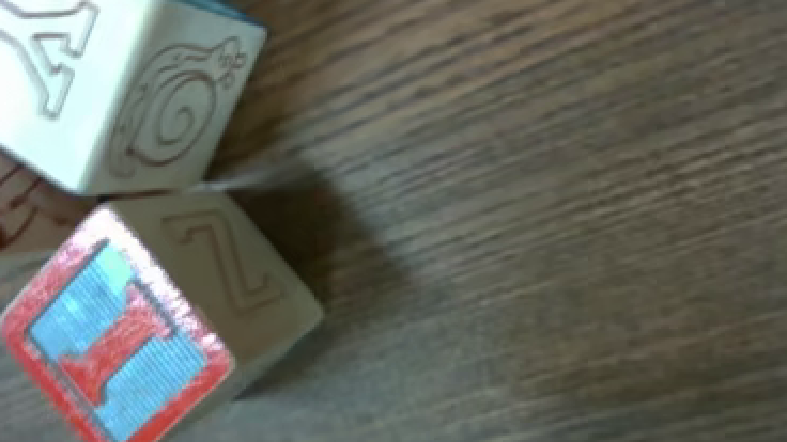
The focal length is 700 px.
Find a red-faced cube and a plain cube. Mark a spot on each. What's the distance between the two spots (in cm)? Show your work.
Red-faced cube: pixel (163, 306), depth ≈ 9.9 cm
Plain cube: pixel (97, 58), depth ≈ 9.1 cm
Gap in the image plane ≈ 3.4 cm
Depth gap = 9.9 - 9.1 = 0.8 cm
Distance = sqrt(gap in the image plane^2 + depth gap^2) = sqrt(3.4^2 + 0.8^2) = 3.5 cm
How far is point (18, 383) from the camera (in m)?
0.14
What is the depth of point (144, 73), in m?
0.09
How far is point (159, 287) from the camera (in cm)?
9.9
